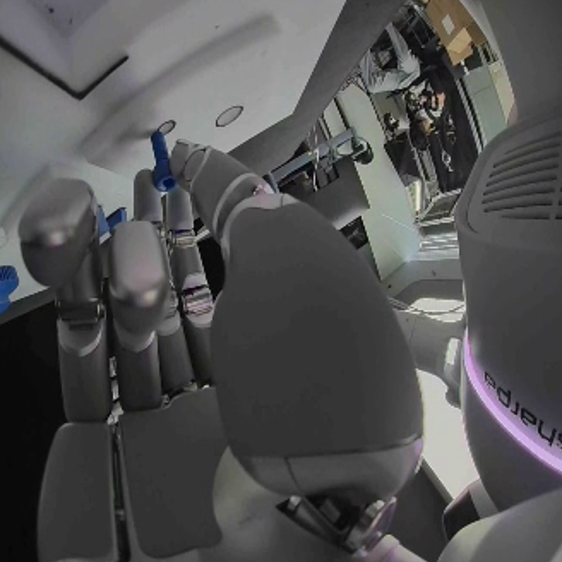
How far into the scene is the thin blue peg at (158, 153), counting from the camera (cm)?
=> roughly 9.8 centimeters
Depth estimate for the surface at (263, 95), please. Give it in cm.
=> roughly 14.9 centimeters
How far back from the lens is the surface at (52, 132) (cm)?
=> roughly 5.3 centimeters
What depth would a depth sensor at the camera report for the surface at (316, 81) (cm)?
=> roughly 19.9 centimeters
